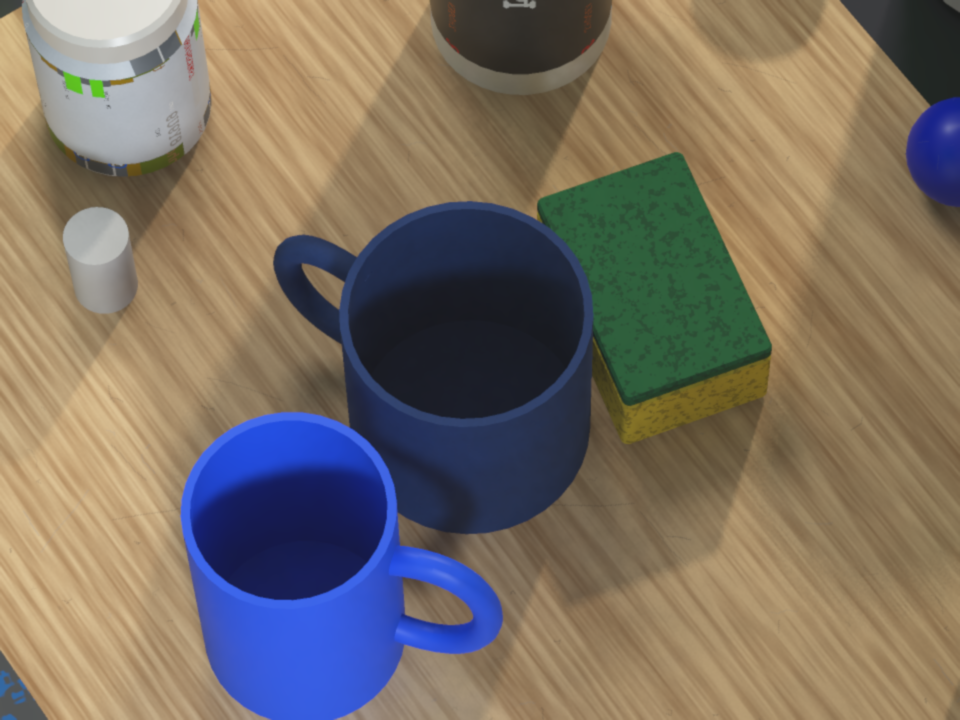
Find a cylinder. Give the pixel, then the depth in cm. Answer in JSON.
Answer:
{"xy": [100, 260], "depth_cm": 140.6}

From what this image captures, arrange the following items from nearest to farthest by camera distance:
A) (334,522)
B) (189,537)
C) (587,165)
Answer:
(189,537) → (334,522) → (587,165)

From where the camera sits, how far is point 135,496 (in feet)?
4.613

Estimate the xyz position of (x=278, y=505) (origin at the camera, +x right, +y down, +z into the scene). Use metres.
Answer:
(-0.069, 0.050, 1.364)

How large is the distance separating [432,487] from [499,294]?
0.083 meters

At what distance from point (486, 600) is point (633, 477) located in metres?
0.119

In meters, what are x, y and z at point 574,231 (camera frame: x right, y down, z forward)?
(0.034, -0.046, 1.408)

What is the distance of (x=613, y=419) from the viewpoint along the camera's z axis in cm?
141.1

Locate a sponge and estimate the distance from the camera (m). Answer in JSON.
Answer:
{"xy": [660, 298], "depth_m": 1.396}

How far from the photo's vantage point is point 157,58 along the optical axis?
1.398 metres

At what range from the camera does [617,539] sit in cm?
139.6

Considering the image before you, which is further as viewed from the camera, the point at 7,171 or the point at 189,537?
the point at 7,171

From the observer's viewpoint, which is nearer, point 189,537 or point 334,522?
point 189,537

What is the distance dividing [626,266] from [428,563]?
160mm

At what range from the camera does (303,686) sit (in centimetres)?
133.5

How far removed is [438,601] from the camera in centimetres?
138.6

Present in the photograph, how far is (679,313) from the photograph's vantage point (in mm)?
1393

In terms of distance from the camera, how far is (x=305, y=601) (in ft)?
4.190

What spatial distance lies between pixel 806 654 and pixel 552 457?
0.367 feet
